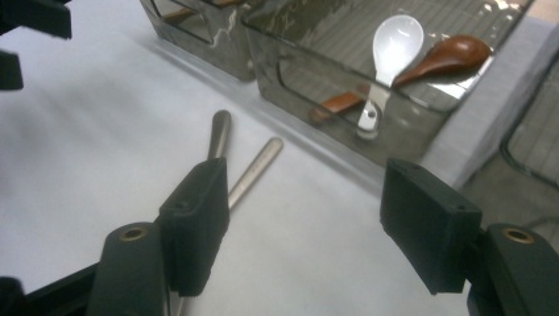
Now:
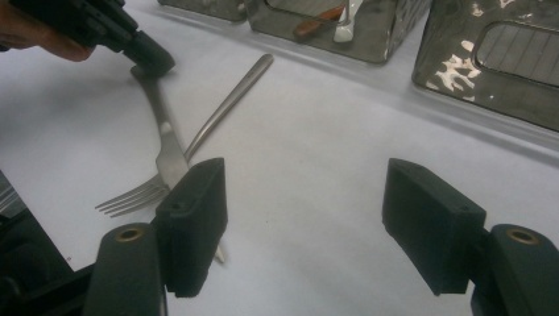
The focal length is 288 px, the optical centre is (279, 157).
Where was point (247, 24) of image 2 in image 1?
[255, 86]
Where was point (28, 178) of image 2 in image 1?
out of view
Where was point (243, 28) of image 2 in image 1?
[251, 90]
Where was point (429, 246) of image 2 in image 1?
on the gripper
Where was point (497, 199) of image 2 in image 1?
out of view
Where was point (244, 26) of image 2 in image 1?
[252, 88]
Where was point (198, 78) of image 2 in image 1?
[195, 157]
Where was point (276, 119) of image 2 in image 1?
[280, 237]
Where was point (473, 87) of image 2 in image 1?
hidden
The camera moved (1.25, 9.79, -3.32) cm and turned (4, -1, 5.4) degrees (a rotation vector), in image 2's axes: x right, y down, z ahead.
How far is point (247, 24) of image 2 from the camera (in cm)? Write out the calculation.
Same point in image 1: (255, 86)
Lens distortion: small
Without the rotation = (255, 86) rotated by (-4, 1, -5.4) degrees = (255, 109)
Shift in y = 109 − 24 = 85 px
Pixels from centre = 109 − 157 = -48 px
Depth = (focal length × move down − pixels from centre × move ahead) ÷ shift = (288 × 9.79 − (-48) × (-3.32)) ÷ 85 = (2819.52 − 159.36) ÷ 85 = 2660.16 ÷ 85 = 31.3 cm
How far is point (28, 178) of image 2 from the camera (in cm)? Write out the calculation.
Same point in image 1: out of view, so can't triangulate
Depth ≈ 23.3 cm
